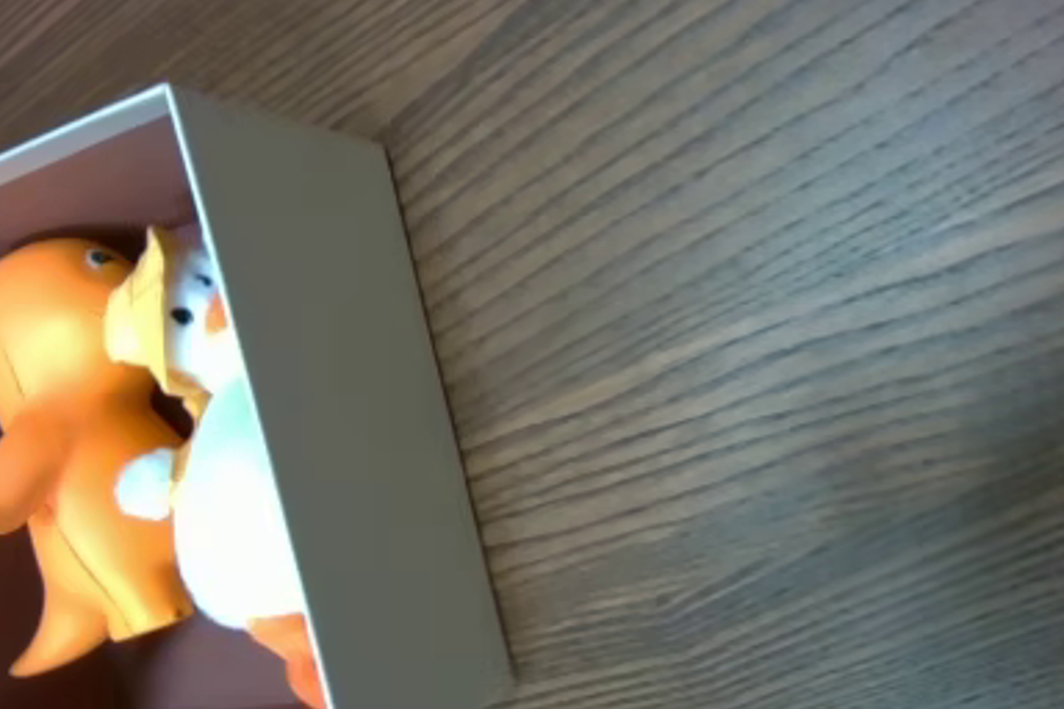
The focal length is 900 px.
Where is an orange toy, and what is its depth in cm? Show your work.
Pixel: (67, 405)
Endpoints: (5, 257), (114, 638)
Size in the image = √((114 - 5)² + (638 - 257)²) = 396 px
True size ≈ 12.9 cm
Depth = focal length × true size / size in the image = 900 × 12.9 / 396 = 29.3 cm
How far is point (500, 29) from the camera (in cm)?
28.6
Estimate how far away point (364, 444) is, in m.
0.263
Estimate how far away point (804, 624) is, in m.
0.280
